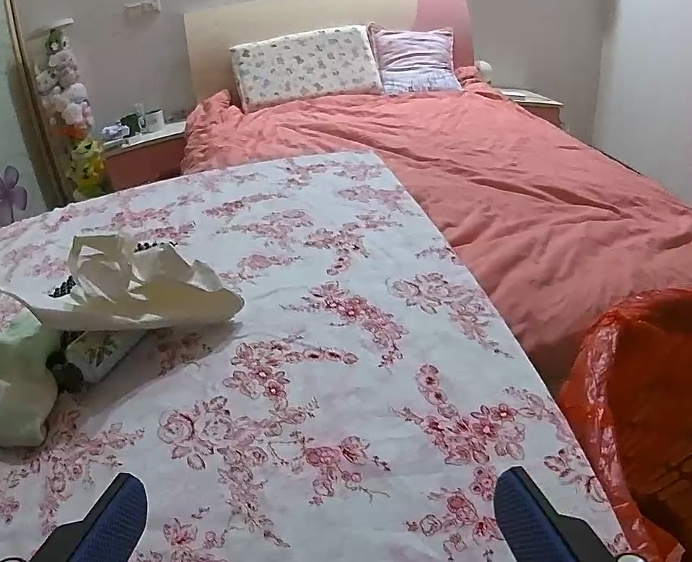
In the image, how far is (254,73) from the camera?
188.7 centimetres

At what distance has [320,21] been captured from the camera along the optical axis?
1.98m

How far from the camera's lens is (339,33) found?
6.410 ft

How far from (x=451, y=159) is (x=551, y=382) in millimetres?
790

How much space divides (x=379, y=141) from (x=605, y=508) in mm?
1353

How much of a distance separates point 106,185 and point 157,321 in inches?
86.95

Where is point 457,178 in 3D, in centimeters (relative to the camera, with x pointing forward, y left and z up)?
(112.1, -28.9, 27.2)

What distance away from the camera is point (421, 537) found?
0.13m

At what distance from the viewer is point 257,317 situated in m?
0.24

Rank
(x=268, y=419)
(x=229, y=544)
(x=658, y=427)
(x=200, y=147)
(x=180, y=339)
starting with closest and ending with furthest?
(x=229, y=544) → (x=268, y=419) → (x=180, y=339) → (x=658, y=427) → (x=200, y=147)

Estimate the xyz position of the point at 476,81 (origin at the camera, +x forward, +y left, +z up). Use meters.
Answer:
(2.160, -0.695, 1.085)

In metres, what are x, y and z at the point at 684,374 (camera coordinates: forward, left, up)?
(0.273, -0.269, -0.059)

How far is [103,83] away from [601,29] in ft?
10.04

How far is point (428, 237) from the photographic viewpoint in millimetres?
302

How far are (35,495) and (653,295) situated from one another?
14.88 inches

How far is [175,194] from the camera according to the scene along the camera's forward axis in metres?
0.41

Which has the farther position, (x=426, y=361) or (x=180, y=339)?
(x=180, y=339)

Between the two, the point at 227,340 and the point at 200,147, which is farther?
the point at 200,147

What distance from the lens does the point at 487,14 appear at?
86.42 inches

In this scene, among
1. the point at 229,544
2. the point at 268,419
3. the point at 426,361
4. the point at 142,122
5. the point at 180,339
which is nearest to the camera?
the point at 229,544

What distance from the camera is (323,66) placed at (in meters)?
1.95

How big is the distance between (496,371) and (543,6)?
9.641ft

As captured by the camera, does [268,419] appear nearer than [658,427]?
Yes
